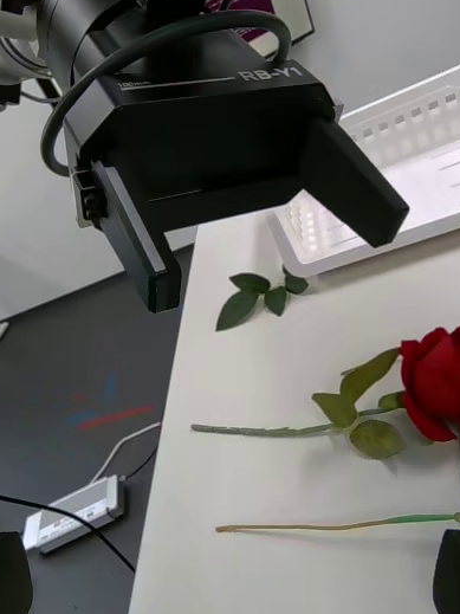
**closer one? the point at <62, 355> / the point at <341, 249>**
the point at <341, 249>

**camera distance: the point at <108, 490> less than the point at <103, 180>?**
no

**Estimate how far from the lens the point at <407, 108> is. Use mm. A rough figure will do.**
around 726 millimetres

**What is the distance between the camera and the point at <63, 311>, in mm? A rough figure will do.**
around 2745 millimetres

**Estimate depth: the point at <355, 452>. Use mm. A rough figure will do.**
around 405 millimetres

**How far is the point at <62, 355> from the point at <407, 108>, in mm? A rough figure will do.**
around 2034 millimetres

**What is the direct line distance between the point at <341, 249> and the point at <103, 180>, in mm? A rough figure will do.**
around 461 millimetres

